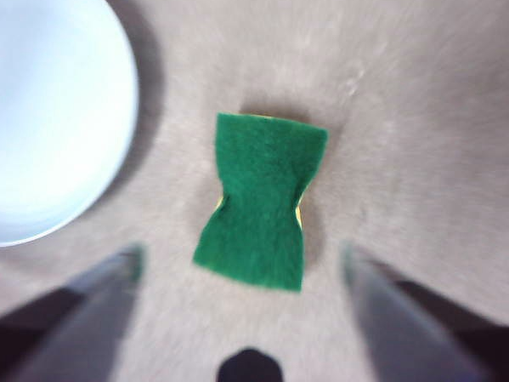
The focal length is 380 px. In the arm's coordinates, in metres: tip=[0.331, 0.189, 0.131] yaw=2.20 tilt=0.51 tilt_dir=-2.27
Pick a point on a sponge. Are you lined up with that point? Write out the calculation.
Sponge: at (259, 200)
Going straight down, the gripper lands at: (263, 240)
Offset right in the image ≈ -0.002 m
Offset up in the image ≈ 0.023 m
Image right, in the arm's axes = (cos(yaw), sin(yaw)) = (cos(2.20), sin(2.20)) = (-0.589, 0.808)
Image up, in the arm's axes = (-sin(yaw), cos(yaw)) = (-0.808, -0.589)
Move = offset right × image right + offset up × image up = -0.002 × (-0.589, 0.808) + 0.023 × (-0.808, -0.589) = (-0.017, -0.015) m
Target = tip + move = (0.331, 0.189) + (-0.017, -0.015) = (0.314, 0.174) m
Distance to move = √((-0.017)² + (-0.015)²) = 0.023 m
Lined up (within 0.02 m)? 0.023 ≥ 0.02, so no
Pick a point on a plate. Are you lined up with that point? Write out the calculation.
Plate: at (37, 102)
Going straight down, the gripper lands at: (263, 240)
Offset right in the image ≈ -0.167 m
Offset up in the image ≈ 0.095 m
Image right, in the arm's axes = (cos(yaw), sin(yaw)) = (cos(2.20), sin(2.20)) = (-0.589, 0.808)
Image up, in the arm's axes = (-sin(yaw), cos(yaw)) = (-0.808, -0.589)
Move = offset right × image right + offset up × image up = -0.167 × (-0.589, 0.808) + 0.095 × (-0.808, -0.589) = (0.022, -0.191) m
Target = tip + move = (0.331, 0.189) + (0.022, -0.191) = (0.353, -0.002) m
Distance to move = √(0.022² + (-0.191)²) = 0.192 m
Lined up (within 0.02 m)? 0.192 ≥ 0.02, so no
